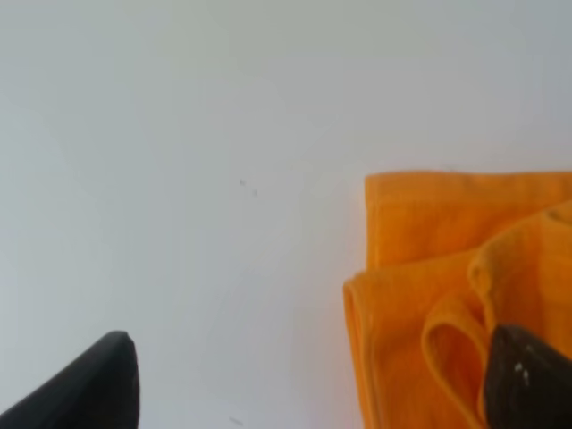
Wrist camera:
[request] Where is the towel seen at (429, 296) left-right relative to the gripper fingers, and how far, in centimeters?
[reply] 6.0 cm to the right.
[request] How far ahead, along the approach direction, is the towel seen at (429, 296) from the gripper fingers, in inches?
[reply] 4.3 in.
